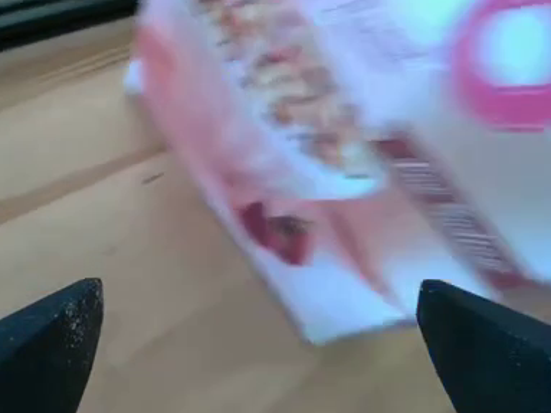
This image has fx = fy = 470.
I'd like the distance from the camera to the point at <446, 325>. I need it in inches. Format: JSON
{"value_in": 3.9}
Quick one: the point at <543, 265> or the point at <153, 245>, which is farther out from the camera? Format: JSON
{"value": "point at <153, 245>"}
So how far away from us is the point at <522, 337> in this picture, in inches? Format: JSON
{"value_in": 3.2}
What's the depth of the point at <154, 360> in this frame, in inches? Format: JSON
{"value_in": 9.0}
How far away does the point at <169, 344> sit from the point where this was shot, in inches? Format: JSON
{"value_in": 9.2}
What's the distance between the point at <543, 265> and the point at <154, 360>, in inches? Format: JSON
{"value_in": 6.8}
What is the distance between the point at <443, 359> and the point at <446, 325>, measured point to point, in inches? Format: JSON
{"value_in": 0.3}
what depth is the point at <443, 359> at
I need it in inches. Format: JSON
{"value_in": 4.0}
